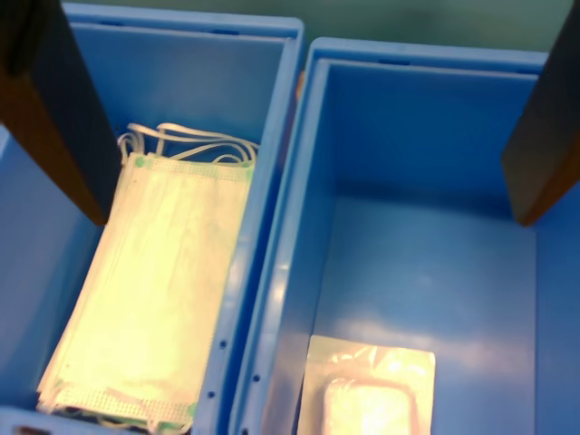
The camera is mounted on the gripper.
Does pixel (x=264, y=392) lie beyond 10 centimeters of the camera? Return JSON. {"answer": true}
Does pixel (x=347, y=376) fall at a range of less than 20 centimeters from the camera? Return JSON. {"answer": false}
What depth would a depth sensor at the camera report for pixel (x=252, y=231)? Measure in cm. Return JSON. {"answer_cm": 24.0}
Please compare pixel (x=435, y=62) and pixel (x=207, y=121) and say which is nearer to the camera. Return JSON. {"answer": "pixel (x=435, y=62)"}
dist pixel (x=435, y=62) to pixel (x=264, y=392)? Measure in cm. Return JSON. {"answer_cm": 17.1}
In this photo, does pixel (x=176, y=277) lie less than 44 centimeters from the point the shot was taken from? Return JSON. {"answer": true}
